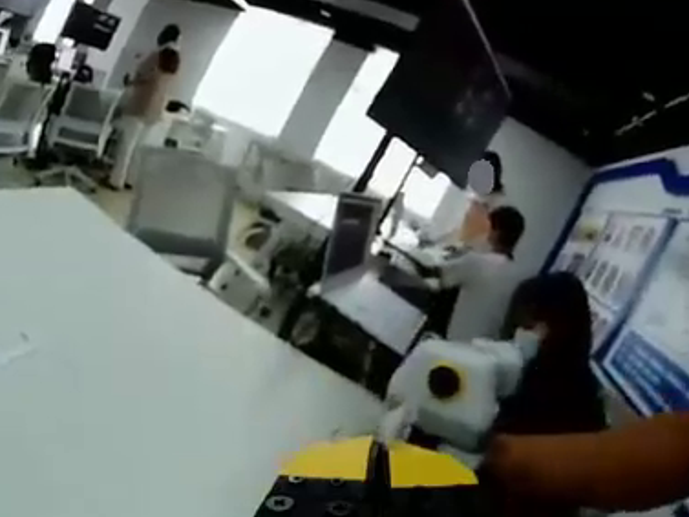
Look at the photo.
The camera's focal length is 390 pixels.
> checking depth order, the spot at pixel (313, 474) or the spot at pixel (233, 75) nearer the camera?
the spot at pixel (313, 474)
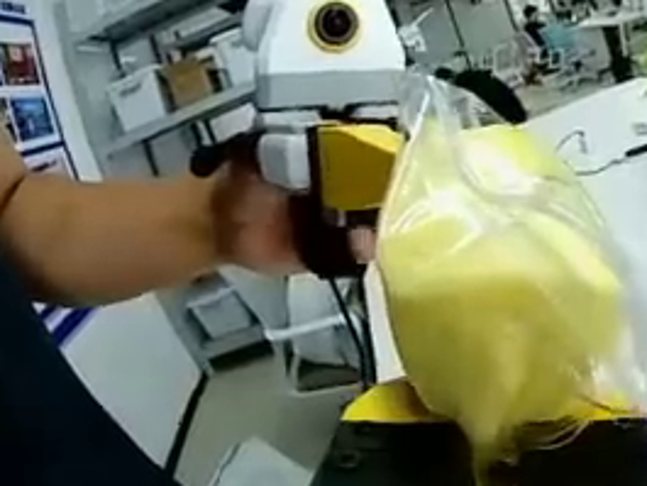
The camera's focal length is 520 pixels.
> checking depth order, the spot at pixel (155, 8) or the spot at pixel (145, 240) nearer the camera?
the spot at pixel (145, 240)
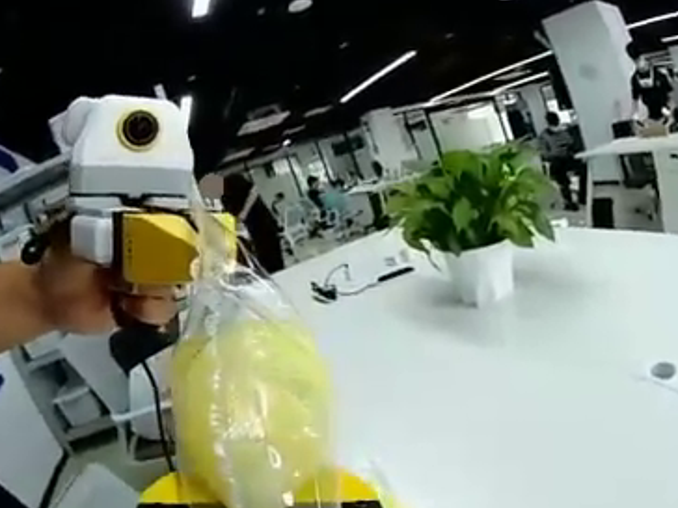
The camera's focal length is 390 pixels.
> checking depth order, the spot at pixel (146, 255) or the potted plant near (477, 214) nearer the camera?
the spot at pixel (146, 255)
